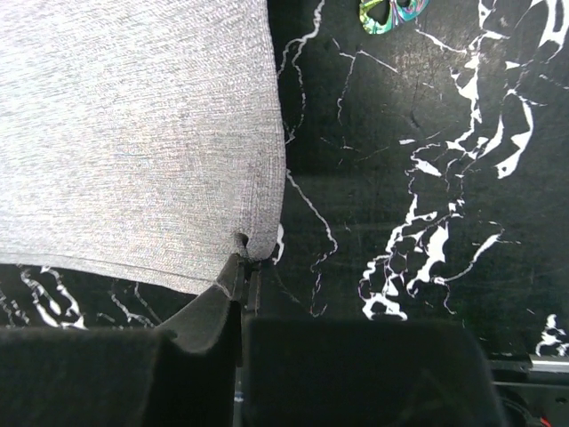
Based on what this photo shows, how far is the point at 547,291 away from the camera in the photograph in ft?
0.68

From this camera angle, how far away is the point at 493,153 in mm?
167

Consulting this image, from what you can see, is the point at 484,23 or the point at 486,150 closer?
the point at 484,23

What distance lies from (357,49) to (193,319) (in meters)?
0.12

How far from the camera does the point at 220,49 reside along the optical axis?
0.15 m

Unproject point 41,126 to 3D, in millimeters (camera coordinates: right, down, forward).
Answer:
(-123, -44, 190)

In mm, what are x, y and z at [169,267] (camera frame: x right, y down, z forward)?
(-68, 32, 223)

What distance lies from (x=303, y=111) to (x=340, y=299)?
0.390 feet

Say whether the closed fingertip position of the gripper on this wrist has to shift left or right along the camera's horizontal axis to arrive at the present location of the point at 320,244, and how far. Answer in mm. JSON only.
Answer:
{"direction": "right", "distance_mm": 32}

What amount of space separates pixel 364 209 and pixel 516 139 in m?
0.07

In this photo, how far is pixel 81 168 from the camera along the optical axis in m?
0.20

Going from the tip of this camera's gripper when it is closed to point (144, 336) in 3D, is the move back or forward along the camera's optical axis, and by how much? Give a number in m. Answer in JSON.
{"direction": "back", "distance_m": 0.116}

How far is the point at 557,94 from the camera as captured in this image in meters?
0.15

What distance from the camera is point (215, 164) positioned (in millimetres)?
182

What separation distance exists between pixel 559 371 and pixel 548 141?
16.5cm

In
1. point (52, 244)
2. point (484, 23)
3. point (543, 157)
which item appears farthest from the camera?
point (52, 244)

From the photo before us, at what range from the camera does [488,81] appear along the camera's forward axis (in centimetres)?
15.1

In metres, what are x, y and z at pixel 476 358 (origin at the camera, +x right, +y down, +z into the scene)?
(0.016, 0.012, 0.033)

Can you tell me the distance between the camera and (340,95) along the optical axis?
0.16 m

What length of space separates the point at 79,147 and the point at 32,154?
1.23 inches

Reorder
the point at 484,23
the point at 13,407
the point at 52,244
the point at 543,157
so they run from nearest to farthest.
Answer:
the point at 13,407, the point at 484,23, the point at 543,157, the point at 52,244

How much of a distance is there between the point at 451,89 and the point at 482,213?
0.06 meters

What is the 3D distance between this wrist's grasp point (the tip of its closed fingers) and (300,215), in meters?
0.06

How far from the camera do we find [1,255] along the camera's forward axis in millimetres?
251

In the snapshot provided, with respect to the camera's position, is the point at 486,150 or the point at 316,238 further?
the point at 316,238

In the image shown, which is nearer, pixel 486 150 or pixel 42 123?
pixel 486 150

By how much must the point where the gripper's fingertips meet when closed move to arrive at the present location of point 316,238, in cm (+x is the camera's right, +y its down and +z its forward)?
(3.0, -0.6, 6.0)
